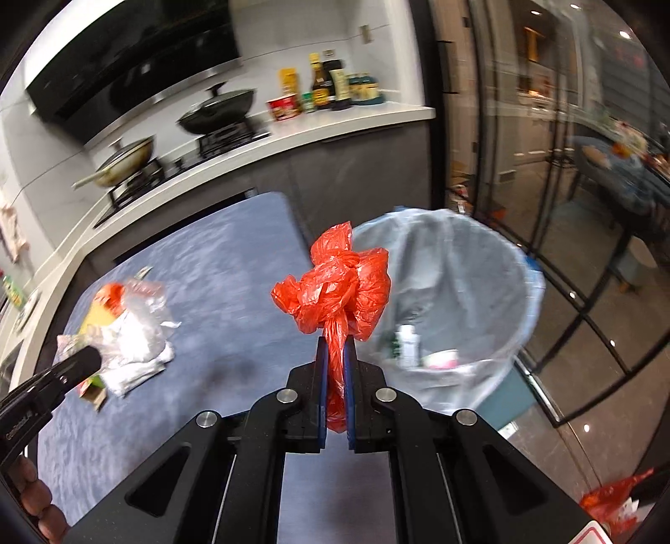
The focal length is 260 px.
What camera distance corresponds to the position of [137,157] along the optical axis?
655 mm

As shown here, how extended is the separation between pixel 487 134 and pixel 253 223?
0.693m

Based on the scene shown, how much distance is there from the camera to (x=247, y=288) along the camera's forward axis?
0.316 m

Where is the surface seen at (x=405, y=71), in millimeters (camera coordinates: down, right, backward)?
(-742, 241, -673)

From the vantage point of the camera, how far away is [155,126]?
841mm

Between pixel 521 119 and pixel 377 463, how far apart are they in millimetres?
784

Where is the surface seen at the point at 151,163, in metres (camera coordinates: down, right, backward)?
(-0.509, -0.797, -0.822)

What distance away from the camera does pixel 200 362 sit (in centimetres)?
24.7

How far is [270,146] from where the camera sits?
64.9 centimetres

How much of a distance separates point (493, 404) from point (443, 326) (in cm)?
18.8

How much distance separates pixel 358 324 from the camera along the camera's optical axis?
0.396 feet

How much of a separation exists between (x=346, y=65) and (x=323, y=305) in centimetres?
138.7

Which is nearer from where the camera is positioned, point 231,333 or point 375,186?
point 231,333

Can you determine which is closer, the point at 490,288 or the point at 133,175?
the point at 490,288

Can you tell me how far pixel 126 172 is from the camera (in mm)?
651

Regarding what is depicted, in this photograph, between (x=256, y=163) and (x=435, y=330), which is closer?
(x=435, y=330)

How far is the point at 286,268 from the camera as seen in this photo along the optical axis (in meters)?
0.329
